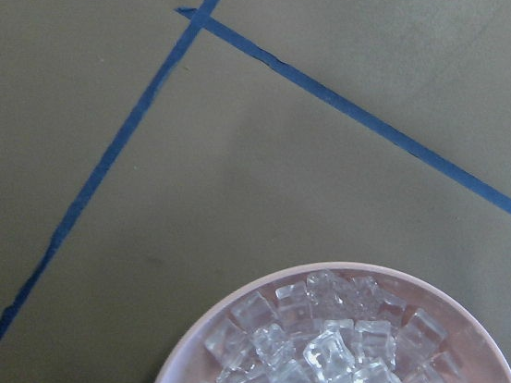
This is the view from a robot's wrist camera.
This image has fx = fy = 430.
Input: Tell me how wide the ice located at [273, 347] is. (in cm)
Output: About 1.9 cm.
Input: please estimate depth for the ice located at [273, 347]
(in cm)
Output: About 24.4 cm.
